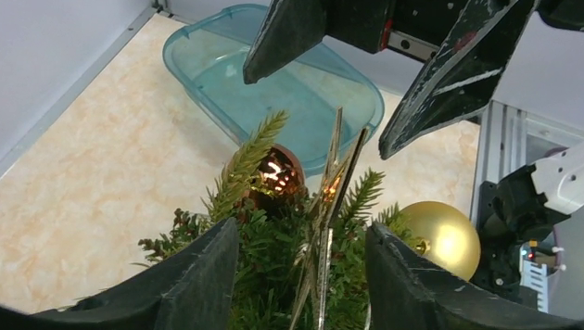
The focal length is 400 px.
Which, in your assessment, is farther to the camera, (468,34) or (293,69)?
(293,69)

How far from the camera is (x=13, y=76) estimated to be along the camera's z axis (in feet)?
2.00

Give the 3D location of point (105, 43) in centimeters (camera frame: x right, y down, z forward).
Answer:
(-36.2, -23.6, 78.5)

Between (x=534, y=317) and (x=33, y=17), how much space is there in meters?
0.74

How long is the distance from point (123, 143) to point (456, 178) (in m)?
0.57

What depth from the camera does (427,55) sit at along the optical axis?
0.24m

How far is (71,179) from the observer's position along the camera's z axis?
61.5 cm

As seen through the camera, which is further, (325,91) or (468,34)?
(325,91)

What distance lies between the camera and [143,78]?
0.75m

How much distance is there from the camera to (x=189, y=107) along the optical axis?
722 millimetres

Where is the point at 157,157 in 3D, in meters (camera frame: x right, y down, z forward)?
(-0.219, -0.012, 0.655)

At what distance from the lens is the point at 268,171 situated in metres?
0.22

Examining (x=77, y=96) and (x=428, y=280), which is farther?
(x=77, y=96)

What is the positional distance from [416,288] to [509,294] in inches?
23.75

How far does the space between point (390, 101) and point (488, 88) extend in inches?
23.73

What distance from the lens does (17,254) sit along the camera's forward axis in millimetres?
542

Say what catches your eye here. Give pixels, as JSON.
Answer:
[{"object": "thin gold star", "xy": [326, 208]}]

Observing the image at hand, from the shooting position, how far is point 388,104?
0.79 m
